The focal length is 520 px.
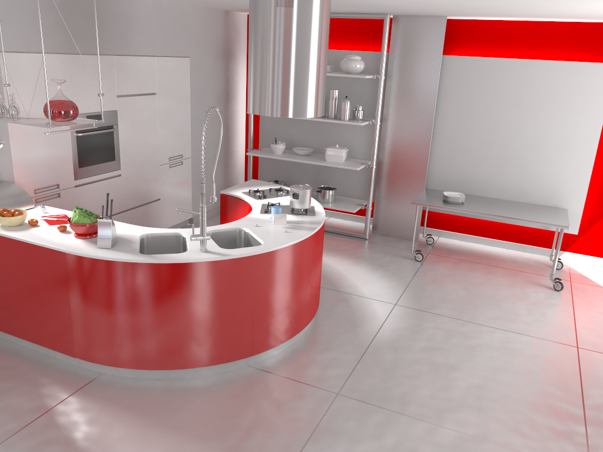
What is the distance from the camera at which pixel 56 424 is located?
3052 mm

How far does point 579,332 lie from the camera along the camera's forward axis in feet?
14.6

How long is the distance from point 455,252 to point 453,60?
7.15 ft

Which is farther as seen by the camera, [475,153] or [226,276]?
[475,153]

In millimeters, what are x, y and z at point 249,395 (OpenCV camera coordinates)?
(-336, 1106, 3401)

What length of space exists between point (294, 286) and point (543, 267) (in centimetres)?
343

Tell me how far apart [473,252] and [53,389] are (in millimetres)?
4678

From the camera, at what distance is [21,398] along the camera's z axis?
10.7ft

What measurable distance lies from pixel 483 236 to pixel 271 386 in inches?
156

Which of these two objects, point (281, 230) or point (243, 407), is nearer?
point (243, 407)

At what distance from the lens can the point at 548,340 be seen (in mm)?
4292

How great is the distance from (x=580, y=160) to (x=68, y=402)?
528 cm

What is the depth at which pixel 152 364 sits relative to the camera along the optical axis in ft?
11.3

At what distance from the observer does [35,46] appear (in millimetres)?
4195

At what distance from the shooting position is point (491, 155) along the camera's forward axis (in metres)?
5.89

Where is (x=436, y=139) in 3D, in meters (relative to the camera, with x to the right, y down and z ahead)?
(1.58, -1.01, 6.09)

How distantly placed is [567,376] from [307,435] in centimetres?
203

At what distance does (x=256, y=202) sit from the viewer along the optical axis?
4553mm

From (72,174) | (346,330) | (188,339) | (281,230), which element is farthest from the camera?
(72,174)

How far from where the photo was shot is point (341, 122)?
591cm

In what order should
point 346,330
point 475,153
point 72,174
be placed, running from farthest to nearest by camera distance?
1. point 475,153
2. point 72,174
3. point 346,330

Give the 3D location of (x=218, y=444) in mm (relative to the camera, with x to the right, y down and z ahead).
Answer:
(-470, 1243, 2966)

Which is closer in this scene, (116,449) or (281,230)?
(116,449)
